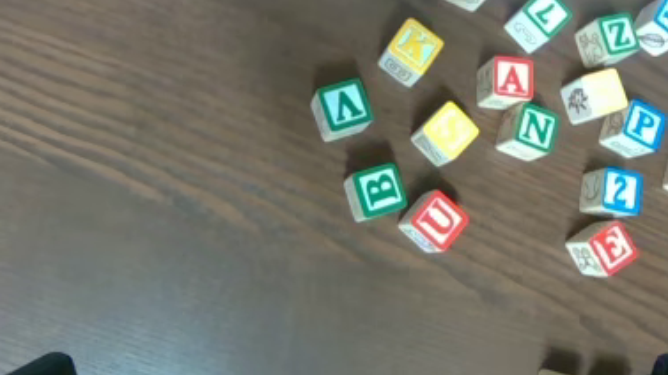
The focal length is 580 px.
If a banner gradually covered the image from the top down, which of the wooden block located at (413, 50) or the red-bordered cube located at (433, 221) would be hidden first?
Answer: The wooden block
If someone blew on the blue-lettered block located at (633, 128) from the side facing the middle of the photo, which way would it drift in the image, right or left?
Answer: Right
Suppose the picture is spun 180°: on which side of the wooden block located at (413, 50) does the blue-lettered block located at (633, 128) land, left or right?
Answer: Left
